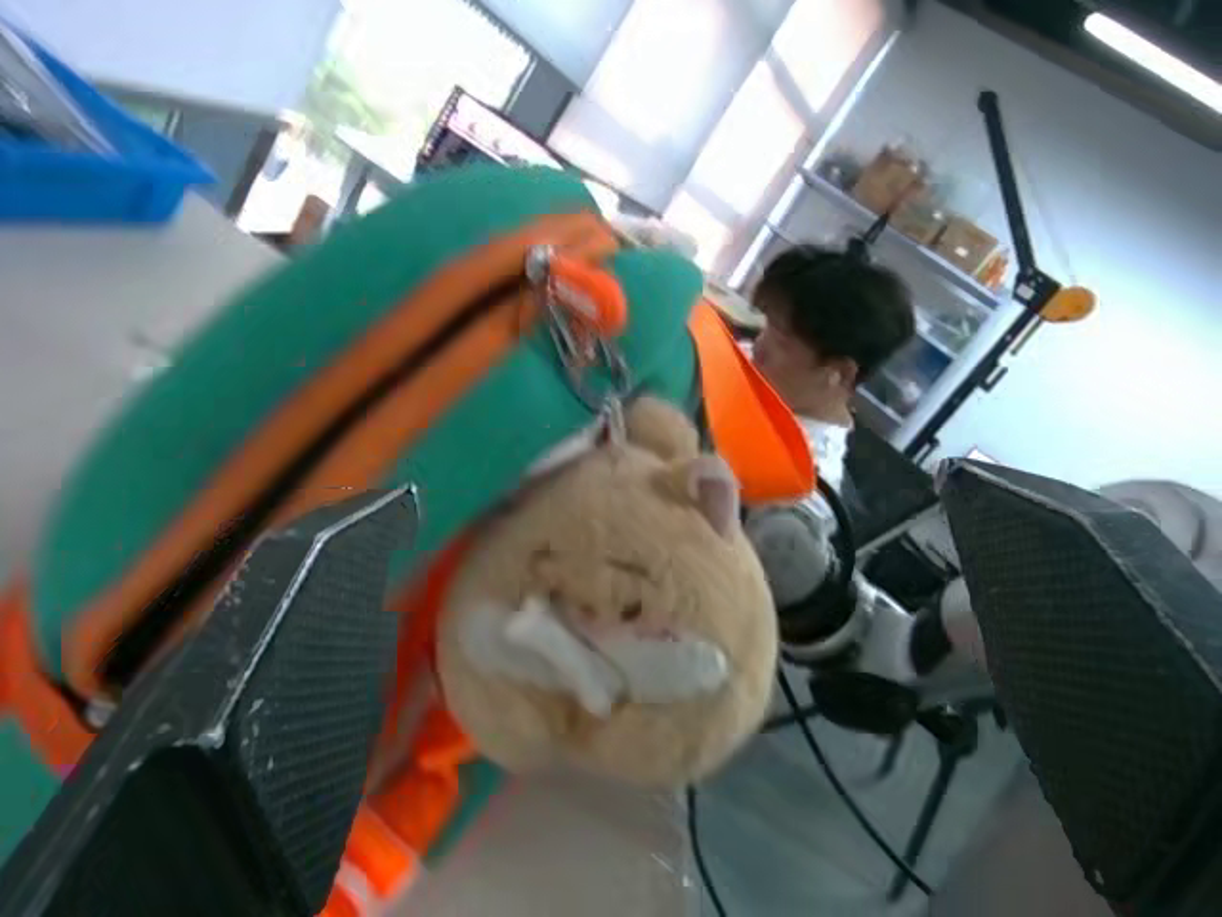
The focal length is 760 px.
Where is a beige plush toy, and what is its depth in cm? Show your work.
Position in the image: (608, 635)
Opposite edges: (473, 742), (742, 533)
Size in pixels = √((742 − 473)² + (742 − 533)²) = 341 px
Actual size ≈ 8.6 cm
Distance = focal length × actual size ÷ size in pixels = 760 × 8.6 ÷ 341 = 19.2 cm
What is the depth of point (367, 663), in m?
0.09
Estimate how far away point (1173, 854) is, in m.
0.06
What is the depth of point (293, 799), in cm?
6.6
